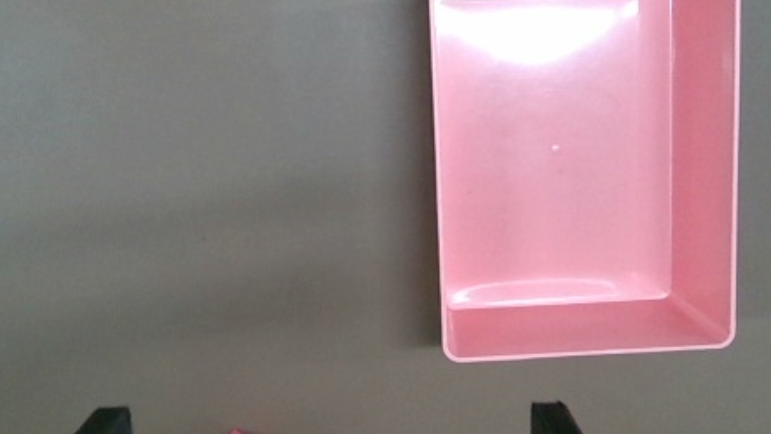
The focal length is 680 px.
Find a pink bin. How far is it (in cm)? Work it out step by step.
Position in the image: (585, 70)
Edges: (437, 161), (737, 150)
Span in pixels = √((737 − 437)² + (161 − 150)²) = 300 px
True span ≈ 25.2 cm
Depth = focal length × true span / span in pixels = 680 × 25.2 / 300 = 57.1 cm
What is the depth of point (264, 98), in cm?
62.4
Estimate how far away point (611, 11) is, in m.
0.612
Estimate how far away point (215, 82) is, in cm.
62.2
